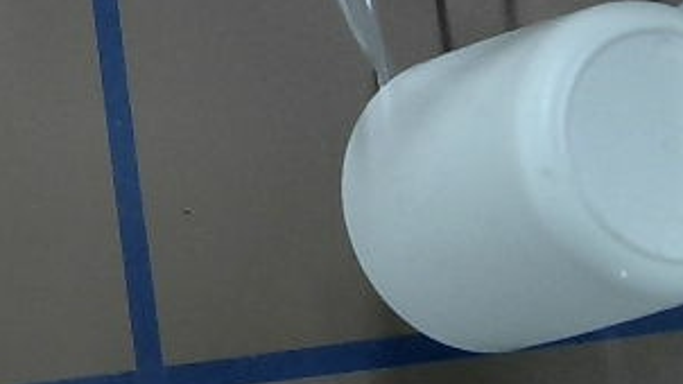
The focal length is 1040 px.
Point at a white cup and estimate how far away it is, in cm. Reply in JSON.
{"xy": [577, 175], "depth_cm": 18.6}
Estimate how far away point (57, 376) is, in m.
0.37
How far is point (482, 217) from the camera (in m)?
0.20
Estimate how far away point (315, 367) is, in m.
0.35
